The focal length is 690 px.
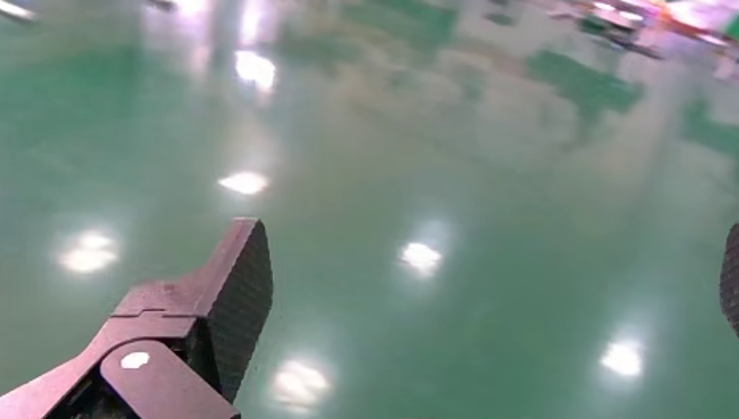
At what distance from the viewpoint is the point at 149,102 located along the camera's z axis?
266.9cm

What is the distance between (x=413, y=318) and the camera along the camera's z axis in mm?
1949

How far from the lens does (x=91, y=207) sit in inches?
81.79

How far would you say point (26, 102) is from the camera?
2.50 meters

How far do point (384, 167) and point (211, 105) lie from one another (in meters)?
0.72

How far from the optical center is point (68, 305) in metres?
1.74

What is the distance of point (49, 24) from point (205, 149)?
3.853 ft

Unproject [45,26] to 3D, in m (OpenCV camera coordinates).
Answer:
(-1.358, -0.778, 3.075)

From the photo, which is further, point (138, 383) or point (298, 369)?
point (298, 369)

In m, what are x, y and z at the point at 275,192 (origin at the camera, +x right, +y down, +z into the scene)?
(-0.303, -0.056, 2.340)

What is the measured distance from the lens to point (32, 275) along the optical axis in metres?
1.81

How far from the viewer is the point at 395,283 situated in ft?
6.76

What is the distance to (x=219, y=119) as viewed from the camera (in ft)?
8.76

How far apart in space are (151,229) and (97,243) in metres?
0.15

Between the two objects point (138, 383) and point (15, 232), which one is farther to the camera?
point (15, 232)

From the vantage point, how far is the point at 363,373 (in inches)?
68.90

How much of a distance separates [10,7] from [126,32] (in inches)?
19.17

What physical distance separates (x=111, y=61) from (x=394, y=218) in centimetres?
139.2

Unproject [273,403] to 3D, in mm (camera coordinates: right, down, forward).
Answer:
(-214, 444, 1628)

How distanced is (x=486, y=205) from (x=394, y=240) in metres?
0.46
